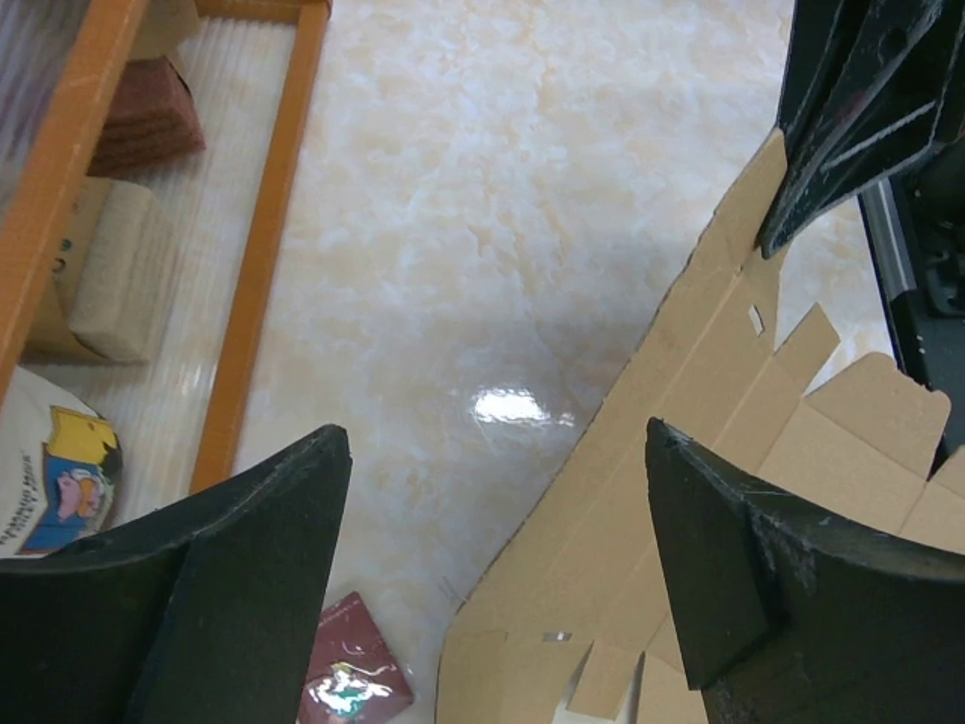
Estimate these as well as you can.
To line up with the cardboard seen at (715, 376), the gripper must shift right.
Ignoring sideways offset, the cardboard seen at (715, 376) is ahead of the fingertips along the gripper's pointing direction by 8.9 centimeters.
